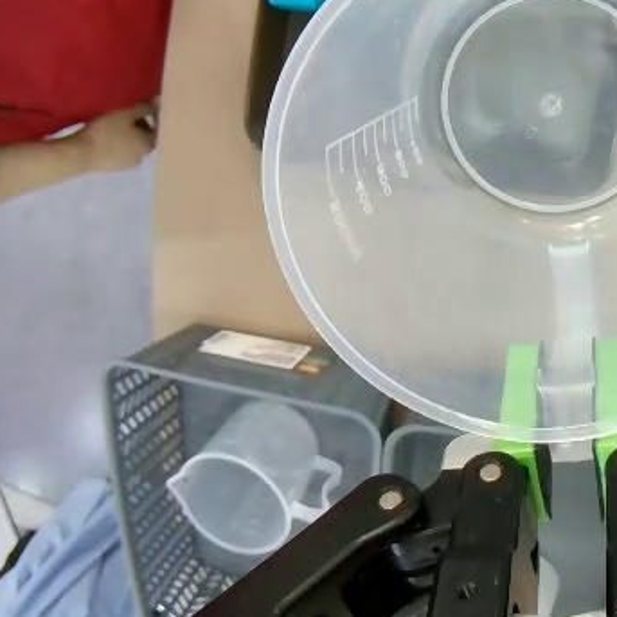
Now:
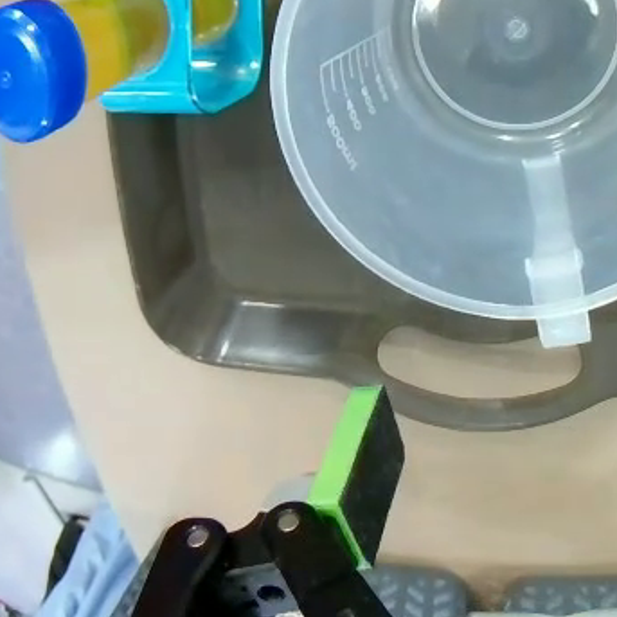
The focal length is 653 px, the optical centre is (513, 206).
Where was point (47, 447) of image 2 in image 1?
[19, 458]
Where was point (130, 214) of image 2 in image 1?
[258, 67]
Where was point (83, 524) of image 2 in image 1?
[33, 535]
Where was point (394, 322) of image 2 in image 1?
hidden
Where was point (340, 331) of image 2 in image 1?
hidden
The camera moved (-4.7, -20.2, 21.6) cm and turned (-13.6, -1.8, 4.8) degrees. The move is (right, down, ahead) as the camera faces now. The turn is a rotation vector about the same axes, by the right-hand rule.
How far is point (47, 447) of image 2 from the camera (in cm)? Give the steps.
In image 1: (19, 458)
Lens distortion: too large to triangulate
Depth ≈ 155.6 cm
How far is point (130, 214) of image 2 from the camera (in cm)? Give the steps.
In image 1: (258, 67)
Lens distortion: too large to triangulate
Depth ≈ 22.4 cm
